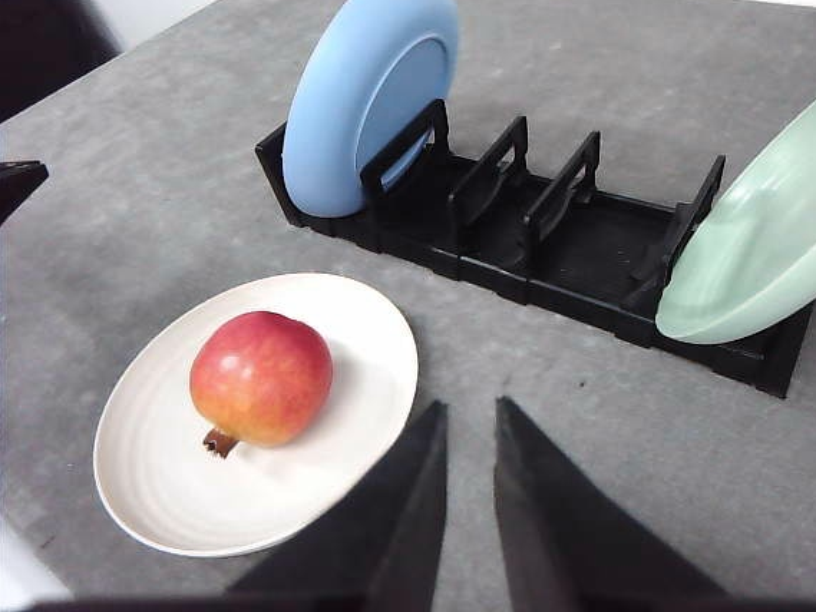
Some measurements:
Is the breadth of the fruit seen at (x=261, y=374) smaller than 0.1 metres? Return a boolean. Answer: True
